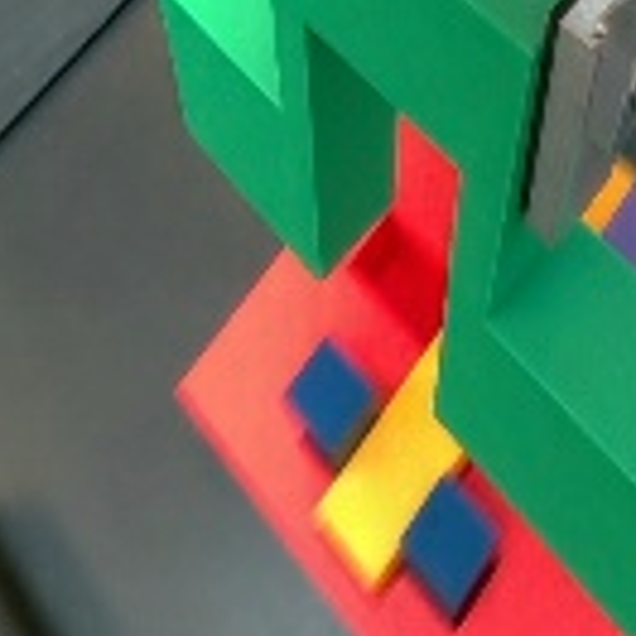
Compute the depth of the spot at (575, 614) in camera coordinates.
About 13.6 inches
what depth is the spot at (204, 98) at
About 8.2 inches
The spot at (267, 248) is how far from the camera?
About 18.8 inches
